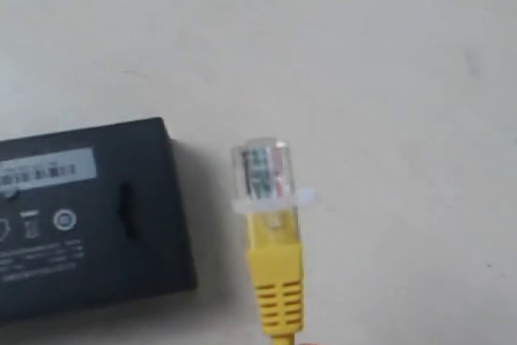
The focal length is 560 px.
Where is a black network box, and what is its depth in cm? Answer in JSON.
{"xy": [67, 220], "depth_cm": 15.9}
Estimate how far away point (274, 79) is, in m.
0.196
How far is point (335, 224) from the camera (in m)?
0.193
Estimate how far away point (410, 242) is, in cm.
19.5
